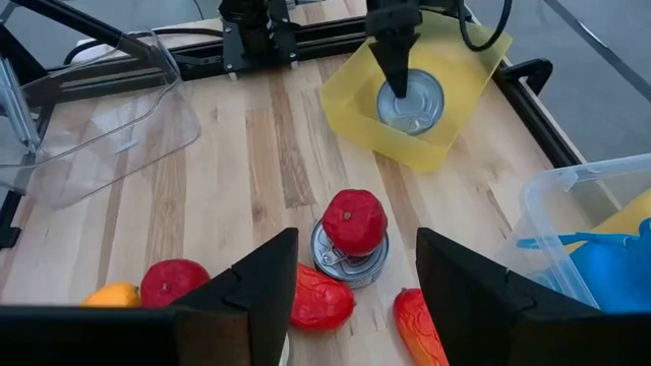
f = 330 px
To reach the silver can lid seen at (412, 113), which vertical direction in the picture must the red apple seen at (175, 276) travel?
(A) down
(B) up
(B)
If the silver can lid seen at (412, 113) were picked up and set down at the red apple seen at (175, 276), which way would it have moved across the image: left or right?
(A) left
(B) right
(A)
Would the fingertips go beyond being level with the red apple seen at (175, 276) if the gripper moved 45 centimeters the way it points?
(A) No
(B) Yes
(B)
